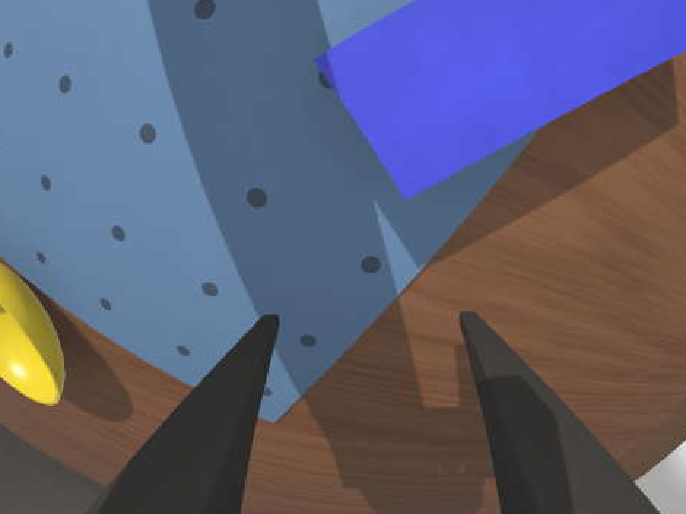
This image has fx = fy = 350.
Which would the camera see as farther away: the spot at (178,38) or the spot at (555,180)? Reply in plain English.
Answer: Of the spot at (178,38) and the spot at (555,180), the one sitting further away is the spot at (555,180).
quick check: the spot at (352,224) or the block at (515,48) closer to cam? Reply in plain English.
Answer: Of the spot at (352,224) and the block at (515,48), the camera is closer to the block at (515,48).
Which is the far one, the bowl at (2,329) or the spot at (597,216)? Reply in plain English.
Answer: Of the bowl at (2,329) and the spot at (597,216), the one sitting further away is the bowl at (2,329).
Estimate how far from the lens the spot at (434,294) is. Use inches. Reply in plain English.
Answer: The camera is separated from the spot at (434,294) by 6in.
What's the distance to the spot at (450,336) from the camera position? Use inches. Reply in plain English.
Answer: Along the camera's viewing axis, the spot at (450,336) is 7in out.
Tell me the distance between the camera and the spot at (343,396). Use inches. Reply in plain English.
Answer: The scene depth at the spot at (343,396) is 8in.
